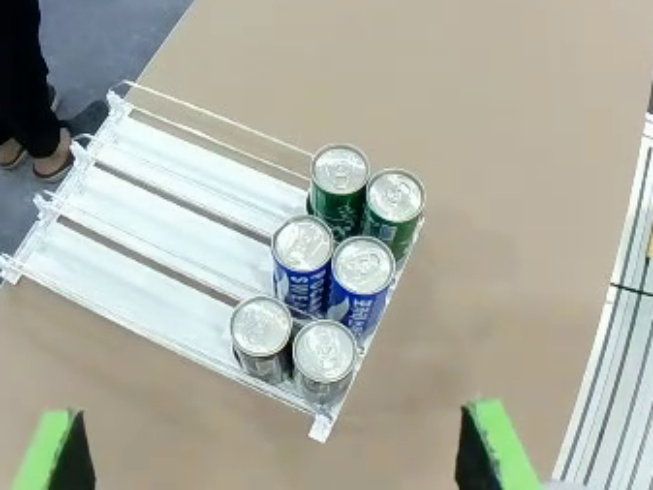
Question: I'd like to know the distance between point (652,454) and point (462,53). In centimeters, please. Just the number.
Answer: 55.5

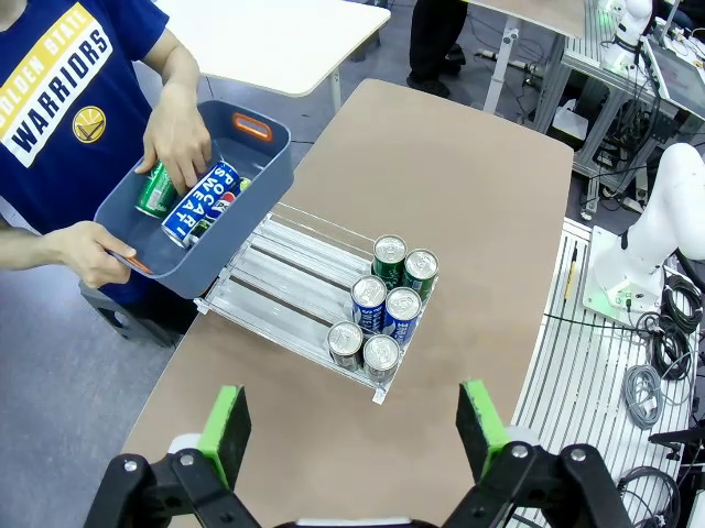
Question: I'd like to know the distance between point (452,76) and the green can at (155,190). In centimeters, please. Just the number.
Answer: 238.9

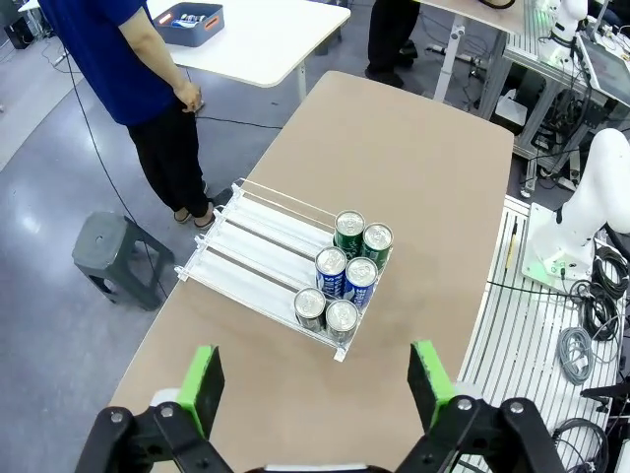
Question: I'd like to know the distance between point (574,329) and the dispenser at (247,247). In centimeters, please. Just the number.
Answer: 85.6

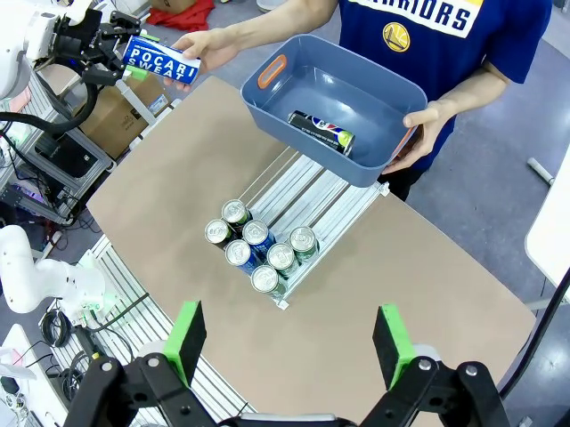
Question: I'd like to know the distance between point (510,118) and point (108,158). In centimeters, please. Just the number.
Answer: 271.4

